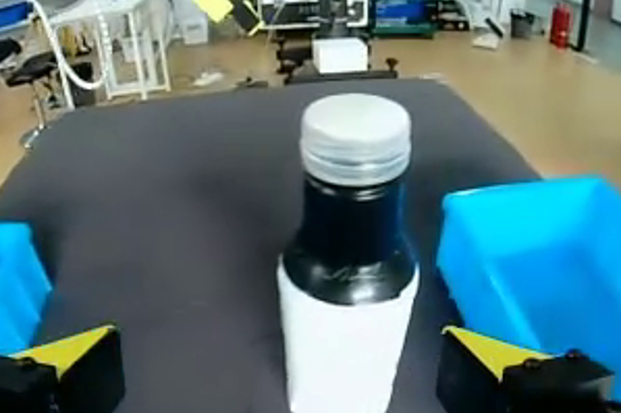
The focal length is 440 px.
Along the camera's viewing axis, the bottle seen at x=349, y=277 is 6.6 in out.
Width-wise, the cap seen at x=354, y=133 comes in at 1.5 in.
The cap seen at x=354, y=133 is at a depth of 5.8 in.
